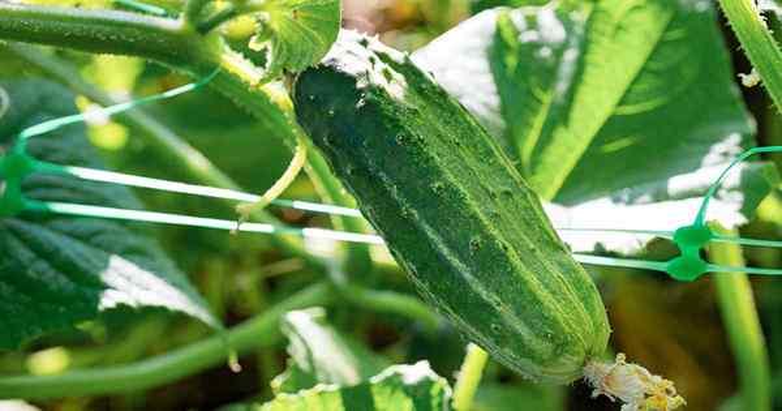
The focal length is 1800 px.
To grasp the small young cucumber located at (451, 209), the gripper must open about 38 mm.
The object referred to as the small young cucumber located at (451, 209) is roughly 105 mm long.
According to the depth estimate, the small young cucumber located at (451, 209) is 463 mm from the camera.
